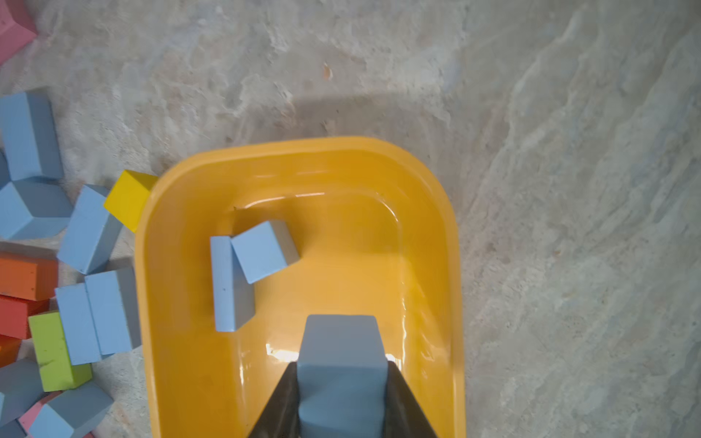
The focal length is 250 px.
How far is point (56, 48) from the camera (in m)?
0.20
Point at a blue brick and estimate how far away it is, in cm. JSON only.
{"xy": [110, 286], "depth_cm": 19.4}
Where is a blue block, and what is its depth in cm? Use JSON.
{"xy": [93, 230], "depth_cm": 19.2}
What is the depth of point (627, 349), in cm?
16.8
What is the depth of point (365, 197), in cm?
17.7
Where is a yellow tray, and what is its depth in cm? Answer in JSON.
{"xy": [361, 203], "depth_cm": 17.8}
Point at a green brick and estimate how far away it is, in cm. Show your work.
Position in the image: (64, 376)
Opposite edges: (52, 311), (69, 388)
Size in pixels = sqrt((69 - 52)**2 + (388 - 311)**2) = 79 px
Actual size ~ 6.2 cm
Depth = focal length * actual size / size in pixels = 250 * 6.2 / 79 = 19.6 cm
